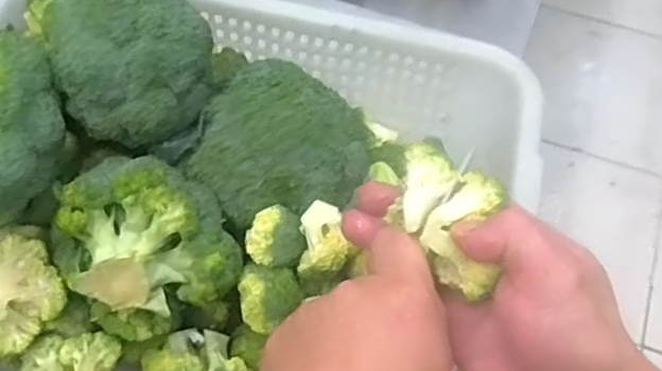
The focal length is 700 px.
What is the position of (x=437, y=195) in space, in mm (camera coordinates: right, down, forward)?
(51, 5, 341)

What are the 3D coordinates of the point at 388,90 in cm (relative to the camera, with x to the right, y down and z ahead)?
(4.3, -7.0, 52.0)

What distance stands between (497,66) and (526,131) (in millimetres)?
51

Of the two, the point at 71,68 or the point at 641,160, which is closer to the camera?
the point at 71,68

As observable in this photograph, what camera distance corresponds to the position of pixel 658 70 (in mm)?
1865

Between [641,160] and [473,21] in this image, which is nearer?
[473,21]

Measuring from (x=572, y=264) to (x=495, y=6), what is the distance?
494 mm

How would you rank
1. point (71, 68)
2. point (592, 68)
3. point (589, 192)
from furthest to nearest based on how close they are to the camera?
point (592, 68) → point (589, 192) → point (71, 68)

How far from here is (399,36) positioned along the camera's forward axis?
0.480m

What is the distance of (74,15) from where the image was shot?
0.397 m

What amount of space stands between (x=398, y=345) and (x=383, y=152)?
0.791 ft

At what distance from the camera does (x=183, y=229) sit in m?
0.385

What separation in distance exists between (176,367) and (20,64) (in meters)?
0.196

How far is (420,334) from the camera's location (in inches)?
11.64

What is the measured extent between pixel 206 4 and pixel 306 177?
6.07 inches

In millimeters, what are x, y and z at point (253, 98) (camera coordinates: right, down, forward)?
(-49, -55, 437)

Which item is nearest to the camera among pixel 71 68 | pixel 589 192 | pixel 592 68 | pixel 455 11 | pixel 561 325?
pixel 561 325

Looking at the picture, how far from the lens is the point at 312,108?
44.4 centimetres

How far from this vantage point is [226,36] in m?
0.518

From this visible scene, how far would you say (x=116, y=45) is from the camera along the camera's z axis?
1.292 ft

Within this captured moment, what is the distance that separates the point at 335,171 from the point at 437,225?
0.134 m

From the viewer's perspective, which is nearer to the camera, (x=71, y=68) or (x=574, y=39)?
(x=71, y=68)

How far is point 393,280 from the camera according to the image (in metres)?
0.309
